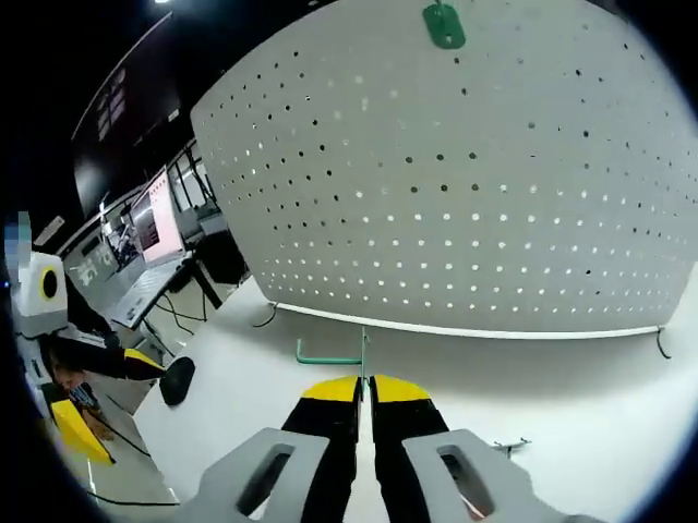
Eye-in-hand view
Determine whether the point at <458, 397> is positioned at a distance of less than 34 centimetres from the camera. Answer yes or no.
Yes.
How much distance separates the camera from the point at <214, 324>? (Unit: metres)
0.396 metres.
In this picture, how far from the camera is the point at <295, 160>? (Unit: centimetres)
20.9 centimetres.
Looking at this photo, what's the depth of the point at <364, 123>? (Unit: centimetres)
16.4 centimetres.
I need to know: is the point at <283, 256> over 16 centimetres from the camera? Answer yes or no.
Yes.
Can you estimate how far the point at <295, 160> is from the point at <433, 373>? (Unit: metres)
0.270 metres.
